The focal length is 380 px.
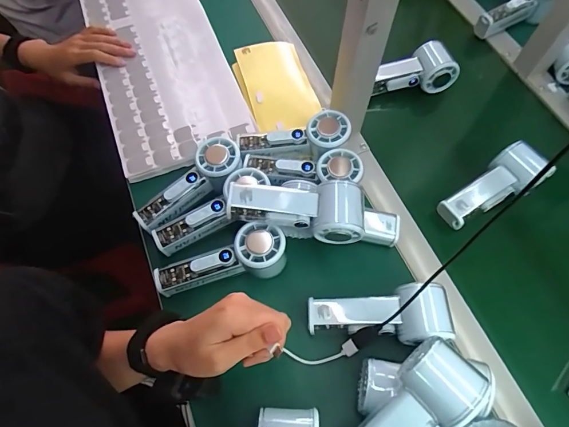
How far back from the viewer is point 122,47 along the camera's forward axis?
2.039 feet

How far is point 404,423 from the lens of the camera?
329 millimetres

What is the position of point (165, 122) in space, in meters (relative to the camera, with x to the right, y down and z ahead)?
(-0.176, -0.135, 0.564)

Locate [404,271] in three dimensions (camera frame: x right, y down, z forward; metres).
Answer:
(0.153, 0.073, 0.481)

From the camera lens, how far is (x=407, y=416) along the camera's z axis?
1.083ft

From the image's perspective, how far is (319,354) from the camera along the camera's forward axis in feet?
1.405

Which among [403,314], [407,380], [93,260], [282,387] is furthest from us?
[93,260]

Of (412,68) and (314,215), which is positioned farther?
(412,68)

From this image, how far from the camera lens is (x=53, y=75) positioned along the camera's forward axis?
24.43 inches

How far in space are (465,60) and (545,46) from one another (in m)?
0.149

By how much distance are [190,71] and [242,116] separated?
12.8 centimetres

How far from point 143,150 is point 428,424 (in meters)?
0.473

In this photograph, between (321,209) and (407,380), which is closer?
(407,380)

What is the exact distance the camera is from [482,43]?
677 millimetres

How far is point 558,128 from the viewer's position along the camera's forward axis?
2.017 ft

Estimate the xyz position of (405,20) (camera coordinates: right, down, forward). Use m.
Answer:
(0.285, -0.454, 0.893)

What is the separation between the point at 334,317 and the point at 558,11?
21.43 inches

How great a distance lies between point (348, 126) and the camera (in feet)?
1.613

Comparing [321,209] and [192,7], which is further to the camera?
[192,7]

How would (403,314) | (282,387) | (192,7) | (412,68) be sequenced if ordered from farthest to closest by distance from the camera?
(192,7), (412,68), (282,387), (403,314)

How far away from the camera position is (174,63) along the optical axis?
61.5 centimetres

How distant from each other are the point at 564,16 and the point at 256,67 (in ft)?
1.490

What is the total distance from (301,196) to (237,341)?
0.605 feet
